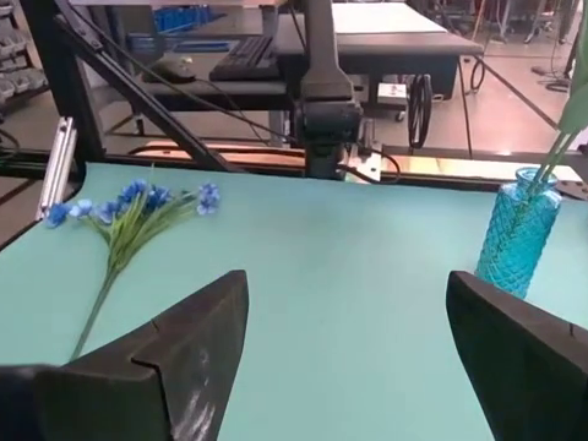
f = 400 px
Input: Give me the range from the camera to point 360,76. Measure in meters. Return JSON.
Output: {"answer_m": 0.865}
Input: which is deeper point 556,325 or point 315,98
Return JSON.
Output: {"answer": "point 315,98"}
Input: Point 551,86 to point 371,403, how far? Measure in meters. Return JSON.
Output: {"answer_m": 4.308}
